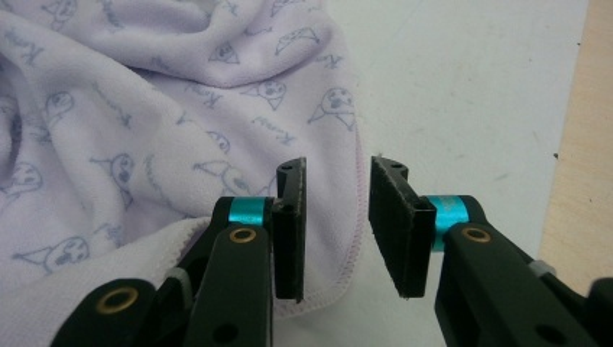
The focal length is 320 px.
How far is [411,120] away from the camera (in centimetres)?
18.8

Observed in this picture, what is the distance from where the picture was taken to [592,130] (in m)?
0.208

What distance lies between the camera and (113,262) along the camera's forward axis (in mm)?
86

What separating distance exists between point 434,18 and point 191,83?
0.200 meters

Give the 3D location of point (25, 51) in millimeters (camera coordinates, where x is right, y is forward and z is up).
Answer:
(-141, 157, 61)

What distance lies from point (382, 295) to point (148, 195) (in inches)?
4.34

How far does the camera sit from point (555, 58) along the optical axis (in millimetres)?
225

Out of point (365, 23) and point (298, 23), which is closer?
point (298, 23)

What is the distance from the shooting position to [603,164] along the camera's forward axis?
192 millimetres

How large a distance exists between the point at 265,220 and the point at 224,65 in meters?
0.145

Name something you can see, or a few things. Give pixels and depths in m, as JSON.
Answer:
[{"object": "towel", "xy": [146, 122], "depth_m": 0.154}]

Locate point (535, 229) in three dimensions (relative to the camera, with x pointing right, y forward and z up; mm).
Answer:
(108, 147, -27)

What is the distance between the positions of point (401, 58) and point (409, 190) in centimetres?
17.1

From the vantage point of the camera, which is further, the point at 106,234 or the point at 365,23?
the point at 365,23

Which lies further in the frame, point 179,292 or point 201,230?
point 201,230

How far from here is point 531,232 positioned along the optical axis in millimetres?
146

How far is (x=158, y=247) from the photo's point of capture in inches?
3.48

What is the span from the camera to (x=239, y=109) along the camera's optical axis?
179mm
